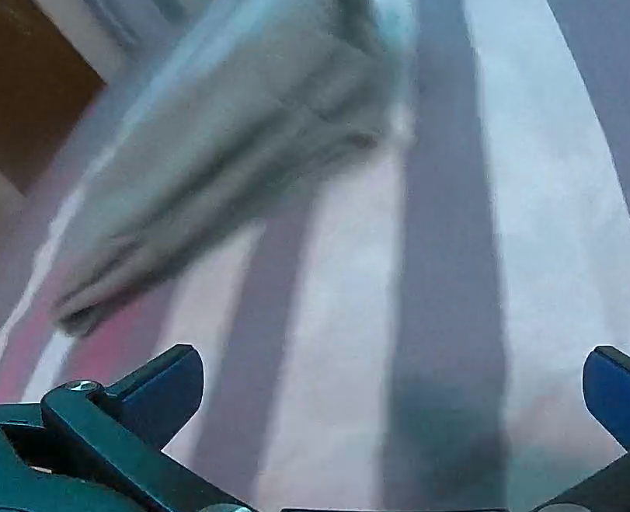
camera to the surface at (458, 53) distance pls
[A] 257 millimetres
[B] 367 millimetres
B
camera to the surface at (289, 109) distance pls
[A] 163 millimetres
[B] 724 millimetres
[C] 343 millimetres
C
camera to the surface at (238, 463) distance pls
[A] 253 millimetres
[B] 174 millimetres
A
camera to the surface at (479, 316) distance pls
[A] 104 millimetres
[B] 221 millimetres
B
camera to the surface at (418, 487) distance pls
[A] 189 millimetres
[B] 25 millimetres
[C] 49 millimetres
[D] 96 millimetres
A
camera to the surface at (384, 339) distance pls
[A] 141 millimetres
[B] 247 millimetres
B
